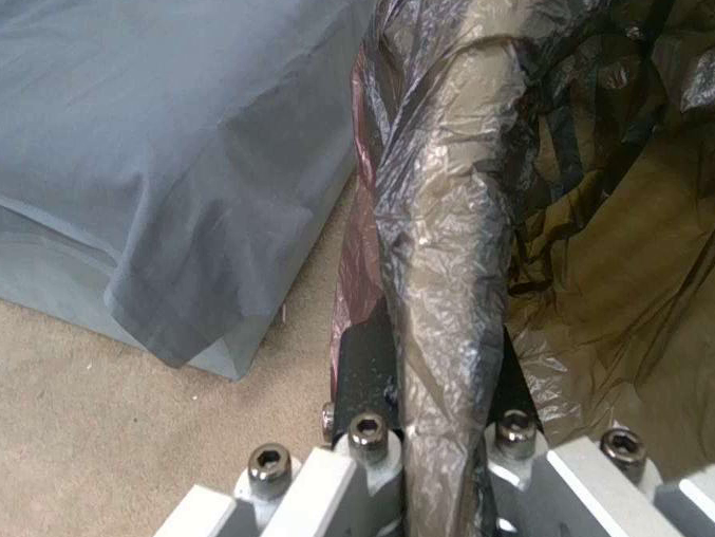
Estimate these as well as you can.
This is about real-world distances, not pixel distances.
Query: distance between pixel (x=287, y=395) and pixel (x=137, y=495)?
Result: My estimate is 178 mm.
Query: Which lies at a shorter distance from the camera: pixel (x=202, y=441) or pixel (x=35, y=355)?
Result: Pixel (x=202, y=441), I think.
Query: In three-dimensional space, how far apart are pixel (x=35, y=355) and pixel (x=312, y=253)?
Result: I get 385 mm.
Query: Which is closer to where the photo was taken from, pixel (x=137, y=495) or pixel (x=312, y=253)?
Result: Going with pixel (x=137, y=495).
Query: Need depth of pixel (x=287, y=395) from the camera.
Result: Depth: 605 mm.
